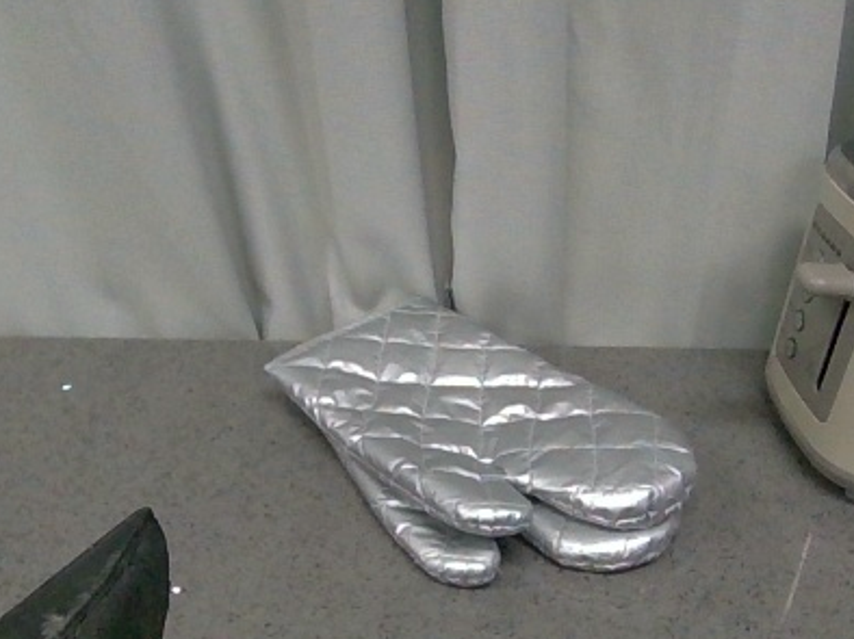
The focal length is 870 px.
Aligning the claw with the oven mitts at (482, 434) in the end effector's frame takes 1.9 centimeters right and 24.1 centimeters down.
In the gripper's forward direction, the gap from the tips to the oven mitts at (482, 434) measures 37.3 centimeters.
